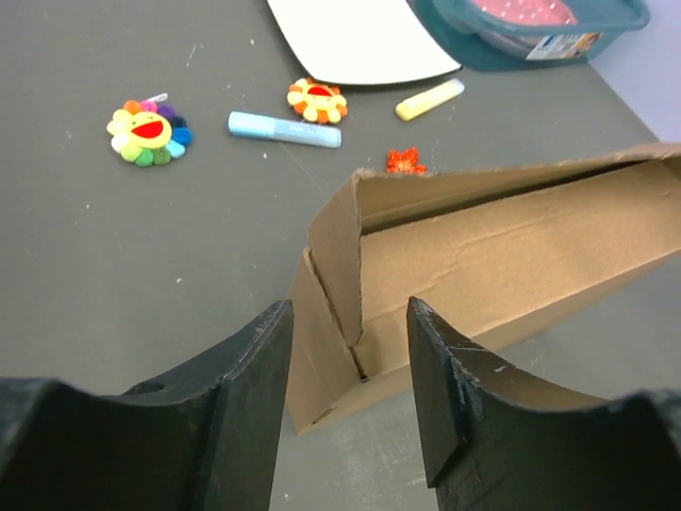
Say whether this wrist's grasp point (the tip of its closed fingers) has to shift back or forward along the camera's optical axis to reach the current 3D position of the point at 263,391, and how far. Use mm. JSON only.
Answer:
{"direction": "back", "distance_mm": 48}

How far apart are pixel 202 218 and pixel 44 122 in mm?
180

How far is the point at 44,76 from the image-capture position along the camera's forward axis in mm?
414

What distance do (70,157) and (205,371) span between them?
1.261ft

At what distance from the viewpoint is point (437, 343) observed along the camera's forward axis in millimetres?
102

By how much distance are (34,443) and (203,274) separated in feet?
1.083

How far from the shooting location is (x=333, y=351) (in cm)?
17.7

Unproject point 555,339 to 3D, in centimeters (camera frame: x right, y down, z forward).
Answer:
(20.4, 8.0, 40.0)

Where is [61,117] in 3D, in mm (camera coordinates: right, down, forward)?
(-274, -133, 395)

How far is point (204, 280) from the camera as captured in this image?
1.143ft

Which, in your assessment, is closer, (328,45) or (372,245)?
(372,245)

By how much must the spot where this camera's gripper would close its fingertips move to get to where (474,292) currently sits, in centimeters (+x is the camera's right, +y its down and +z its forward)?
(5.6, -0.3, 3.5)

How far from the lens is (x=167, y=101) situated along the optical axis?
0.435 metres

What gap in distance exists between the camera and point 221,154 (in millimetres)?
417

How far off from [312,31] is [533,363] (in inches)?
18.40

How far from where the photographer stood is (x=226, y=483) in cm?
7.4

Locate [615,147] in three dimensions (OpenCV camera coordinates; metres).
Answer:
(0.383, -0.155, 0.585)

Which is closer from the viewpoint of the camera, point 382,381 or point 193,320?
point 382,381

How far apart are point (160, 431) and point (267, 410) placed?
6.1 cm

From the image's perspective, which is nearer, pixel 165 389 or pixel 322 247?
pixel 165 389

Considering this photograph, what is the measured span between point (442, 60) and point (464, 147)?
13.9 centimetres

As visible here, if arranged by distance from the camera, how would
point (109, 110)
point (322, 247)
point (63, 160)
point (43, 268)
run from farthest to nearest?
point (109, 110), point (63, 160), point (43, 268), point (322, 247)

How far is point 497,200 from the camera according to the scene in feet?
0.699

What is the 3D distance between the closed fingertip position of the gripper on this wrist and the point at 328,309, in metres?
0.023

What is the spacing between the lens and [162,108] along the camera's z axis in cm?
40.8

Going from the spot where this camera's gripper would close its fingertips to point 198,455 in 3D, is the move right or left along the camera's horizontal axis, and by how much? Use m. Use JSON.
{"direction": "left", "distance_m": 0.023}

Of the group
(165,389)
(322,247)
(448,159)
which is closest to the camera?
(165,389)
